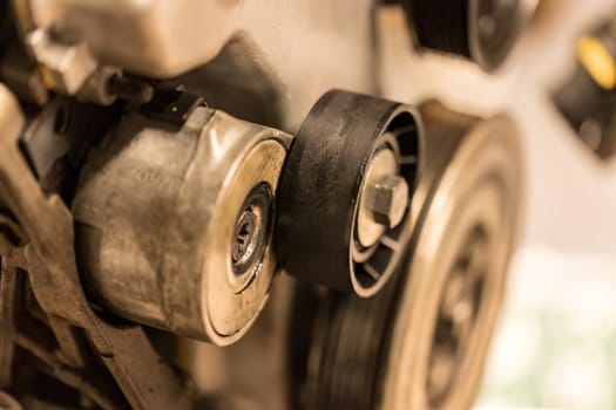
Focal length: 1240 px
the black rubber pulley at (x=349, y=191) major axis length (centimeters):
6.9
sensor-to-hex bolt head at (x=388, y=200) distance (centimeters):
45.0
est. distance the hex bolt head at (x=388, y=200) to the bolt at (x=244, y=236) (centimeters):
5.8
